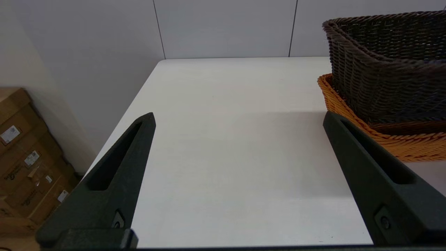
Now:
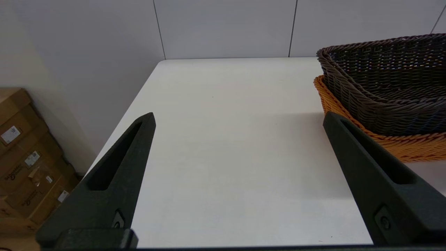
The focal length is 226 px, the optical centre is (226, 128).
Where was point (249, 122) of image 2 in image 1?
[249, 122]
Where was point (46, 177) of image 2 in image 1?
[46, 176]
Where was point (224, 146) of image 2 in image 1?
[225, 146]
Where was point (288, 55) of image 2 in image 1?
[289, 55]
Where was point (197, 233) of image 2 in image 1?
[197, 233]
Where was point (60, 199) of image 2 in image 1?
[60, 199]
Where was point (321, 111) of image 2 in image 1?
[324, 110]
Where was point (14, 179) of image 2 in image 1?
[14, 179]
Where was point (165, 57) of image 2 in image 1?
[165, 56]
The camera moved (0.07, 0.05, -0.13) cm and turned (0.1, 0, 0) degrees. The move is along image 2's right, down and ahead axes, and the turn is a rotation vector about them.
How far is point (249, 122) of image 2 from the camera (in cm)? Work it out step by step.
In image 1: (249, 122)
Lens distortion: small
With the camera's turn undone = (249, 122) rotated by (-0.1, 0, 0) degrees = (249, 122)
Shift in x = 249 - 249 = 0 px, too small to triangulate
Depth ~ 46.4 cm
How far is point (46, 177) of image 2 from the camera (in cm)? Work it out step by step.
In image 1: (46, 176)
Lens distortion: small
With the camera's turn undone = (46, 176) rotated by (-0.1, 0, 0) degrees = (46, 176)
Shift in y = 176 - 177 = -1 px, too small to triangulate
Depth ~ 93.8 cm
